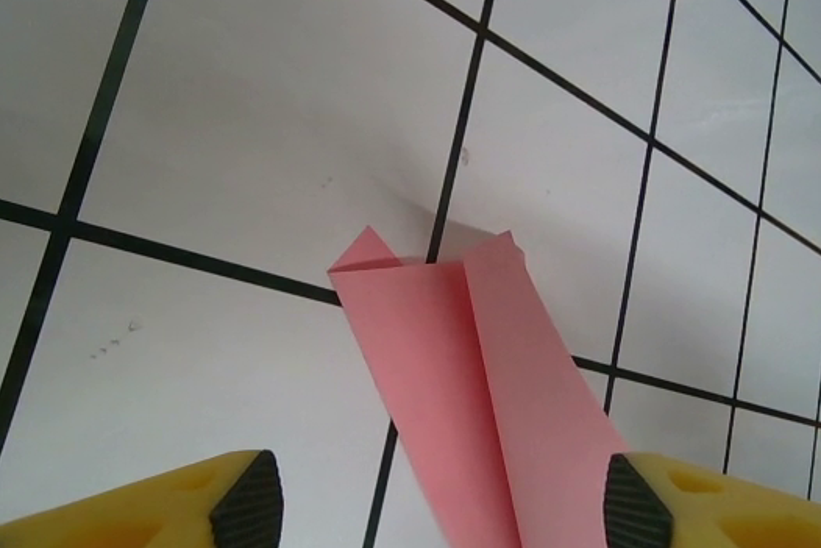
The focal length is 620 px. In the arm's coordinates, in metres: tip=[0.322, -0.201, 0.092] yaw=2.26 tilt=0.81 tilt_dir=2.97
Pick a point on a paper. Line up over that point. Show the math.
Paper: at (508, 437)
Where the gripper would land: (240, 395)
Error right in the picture ~ 0.088 m
Error up in the picture ~ -0.023 m
Picture right, in the arm's axes = (cos(yaw), sin(yaw)) = (cos(2.26), sin(2.26)) = (-0.636, 0.772)
Picture up, in the arm's axes = (-sin(yaw), cos(yaw)) = (-0.772, -0.636)
Move = error right * picture right + error up * picture up = 0.088 * (-0.636, 0.772) + (-0.023) * (-0.772, -0.636) = (-0.038, 0.083) m
Goal = tip + move = (0.322, -0.201) + (-0.038, 0.083) = (0.284, -0.118) m
Distance to move = sqrt((-0.038)**2 + 0.083**2) = 0.091 m
Lined up before moving (within 0.02 m)? 0.091 >= 0.02, so no
